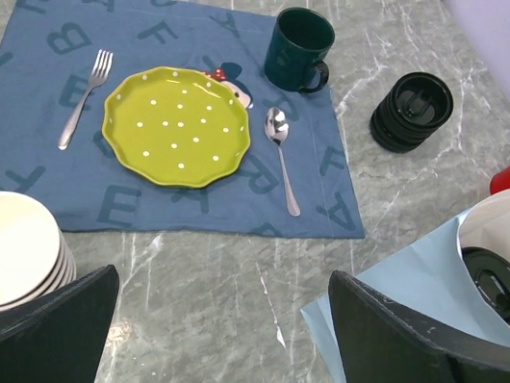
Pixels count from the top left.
Please report the distance between the lens and the yellow-green dotted plate at (176, 126). 51.4 cm
In terms of distance to the camera, which is greater: the takeout coffee at (494, 281) or the pale blue paper bag at (421, 284)? The takeout coffee
What's the camera depth reading for the spoon at (282, 159)? 53.7 cm
the blue placemat at (18, 164) vs the fork at (96, 77), which is further away The fork
Need depth of the dark green mug at (298, 49) from the camera. 52.1 cm
